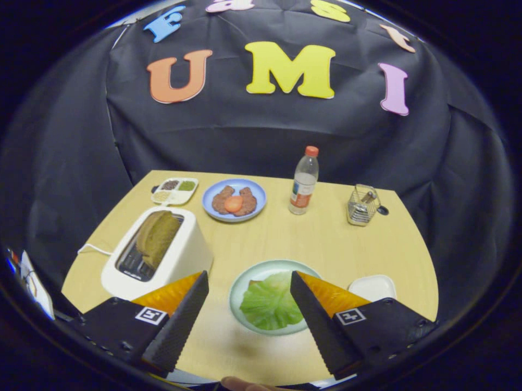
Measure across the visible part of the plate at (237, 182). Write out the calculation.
True size ~ 20.3 cm
Edges: (202, 200), (266, 200)
Apparent size = 266 - 202 = 64 px
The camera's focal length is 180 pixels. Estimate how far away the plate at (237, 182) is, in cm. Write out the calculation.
Depth = focal length * true size / apparent size = 180 * 20.3 / 64 = 57.1 cm
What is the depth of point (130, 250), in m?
0.225
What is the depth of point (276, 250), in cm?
41.8
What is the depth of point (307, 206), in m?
0.514
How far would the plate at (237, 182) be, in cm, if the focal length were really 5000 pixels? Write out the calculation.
Depth = focal length * true size / apparent size = 5000 * 20.3 / 64 = 1585.9 cm
